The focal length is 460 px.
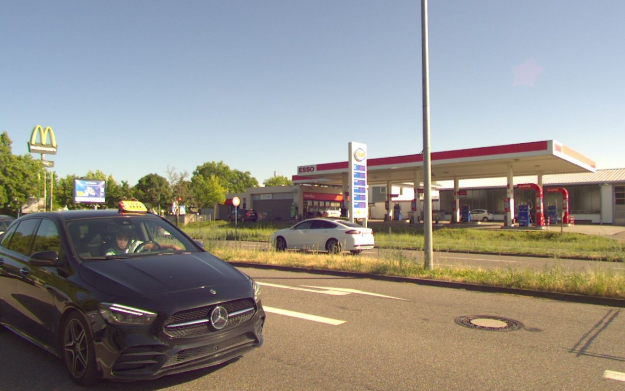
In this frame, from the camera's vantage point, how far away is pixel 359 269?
10421 millimetres

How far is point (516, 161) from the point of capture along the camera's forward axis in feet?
114

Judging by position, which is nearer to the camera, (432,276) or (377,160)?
(432,276)

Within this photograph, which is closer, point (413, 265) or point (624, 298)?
point (624, 298)

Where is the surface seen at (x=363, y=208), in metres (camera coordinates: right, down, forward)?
(3.57, 0.90, 32.20)

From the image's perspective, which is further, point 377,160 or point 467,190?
point 467,190

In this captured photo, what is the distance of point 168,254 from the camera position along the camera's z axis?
480 cm

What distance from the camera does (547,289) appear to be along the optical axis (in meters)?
7.85

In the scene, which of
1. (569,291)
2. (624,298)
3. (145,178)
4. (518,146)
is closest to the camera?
(624,298)

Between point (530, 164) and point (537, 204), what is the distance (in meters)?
4.51

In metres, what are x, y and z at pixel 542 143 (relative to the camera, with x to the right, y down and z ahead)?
(15.61, -3.39, 31.56)

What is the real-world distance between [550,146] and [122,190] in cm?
5753

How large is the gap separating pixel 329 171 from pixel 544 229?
1859 cm

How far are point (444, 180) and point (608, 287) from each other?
46387 millimetres

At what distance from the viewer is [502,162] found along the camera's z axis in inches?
1420

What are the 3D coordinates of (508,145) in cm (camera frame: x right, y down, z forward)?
(1388, -341, 3298)

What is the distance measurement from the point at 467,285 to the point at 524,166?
113 feet

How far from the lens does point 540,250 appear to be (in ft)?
66.3

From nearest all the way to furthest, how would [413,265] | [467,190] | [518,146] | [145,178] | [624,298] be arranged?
[624,298] < [413,265] < [518,146] < [467,190] < [145,178]

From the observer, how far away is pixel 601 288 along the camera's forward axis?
7478 mm

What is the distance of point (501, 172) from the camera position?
144ft

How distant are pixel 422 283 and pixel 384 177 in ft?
132

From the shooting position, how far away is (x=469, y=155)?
3477cm
